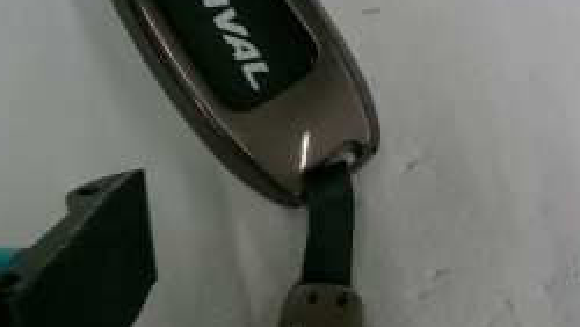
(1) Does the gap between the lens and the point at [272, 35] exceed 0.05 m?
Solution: Yes
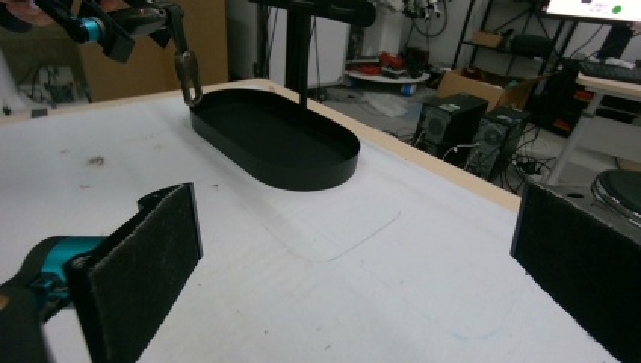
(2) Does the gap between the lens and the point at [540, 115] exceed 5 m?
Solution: No
